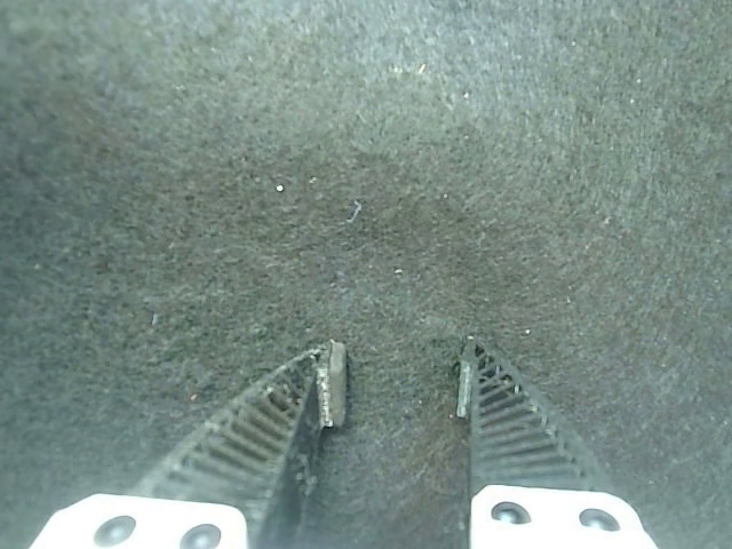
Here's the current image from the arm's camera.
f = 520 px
Input: How far off is the surface at <479, 440> from whoever took this picture? [cm]
Output: Approx. 10.3cm.
Input: Check: the surface at <195, 487> nearer than 20cm to camera?
Output: Yep.
Input: 6cm — is the surface at <225, 474> closer than that to the camera?
Output: Nope.
Input: For the log: distance between the surface at <522, 469> and the surface at <217, 515>? [cm]
Output: Approx. 5.4cm.
Input: Please tell me the depth of the surface at <214, 461> as seen from the camera. [cm]
Output: Approx. 9.7cm.
Input: Is the surface at <549, 517> more than 5cm from where the picture was taken?
Output: Yep.
Input: Estimate the distance from the camera to the surface at <522, 469>. [cm]
Output: Approx. 9.6cm.
